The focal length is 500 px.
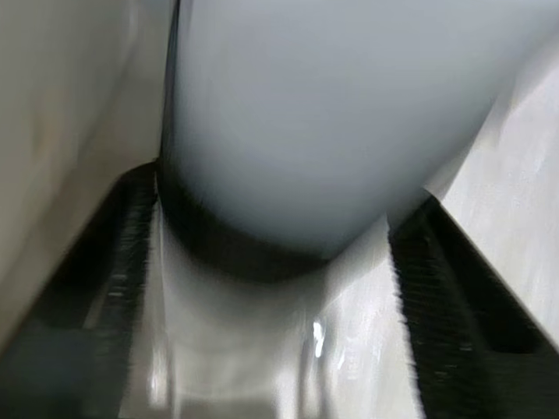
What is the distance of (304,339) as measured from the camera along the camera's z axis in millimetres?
259

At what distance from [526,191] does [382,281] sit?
0.317 feet

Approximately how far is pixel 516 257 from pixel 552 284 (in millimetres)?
23

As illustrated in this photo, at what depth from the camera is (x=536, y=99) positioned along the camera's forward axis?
32.9 centimetres

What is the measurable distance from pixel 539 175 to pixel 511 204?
0.03 metres

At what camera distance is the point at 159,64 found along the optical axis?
1.022ft

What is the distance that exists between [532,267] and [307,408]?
0.14 m

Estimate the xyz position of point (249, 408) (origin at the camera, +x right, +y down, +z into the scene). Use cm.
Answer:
(-1.5, 9.4, 23.5)

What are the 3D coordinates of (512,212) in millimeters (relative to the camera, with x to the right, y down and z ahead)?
(126, 1, 290)

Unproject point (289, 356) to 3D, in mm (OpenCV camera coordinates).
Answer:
(4, 74, 253)

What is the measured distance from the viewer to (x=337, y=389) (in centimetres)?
25.1

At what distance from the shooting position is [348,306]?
27.4cm

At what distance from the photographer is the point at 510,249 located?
0.28 metres

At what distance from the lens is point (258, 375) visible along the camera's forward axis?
0.24 metres

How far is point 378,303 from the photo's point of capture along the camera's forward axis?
27.9 centimetres

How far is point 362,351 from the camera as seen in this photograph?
264 mm

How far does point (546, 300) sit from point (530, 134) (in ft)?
0.33
